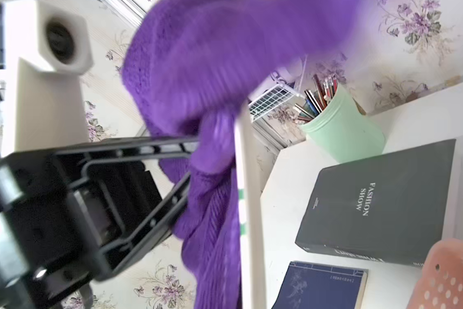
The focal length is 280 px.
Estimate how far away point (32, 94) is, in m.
0.145
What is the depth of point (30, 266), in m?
0.120
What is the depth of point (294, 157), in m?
0.858
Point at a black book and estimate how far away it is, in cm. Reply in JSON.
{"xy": [380, 211], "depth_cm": 44.1}
